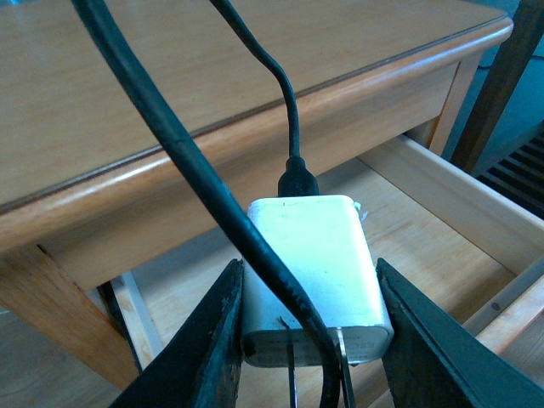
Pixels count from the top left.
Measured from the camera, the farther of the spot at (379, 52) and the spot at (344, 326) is the spot at (379, 52).
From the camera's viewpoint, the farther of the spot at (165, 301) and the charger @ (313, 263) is the spot at (165, 301).
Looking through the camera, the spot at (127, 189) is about 7.3 inches away.
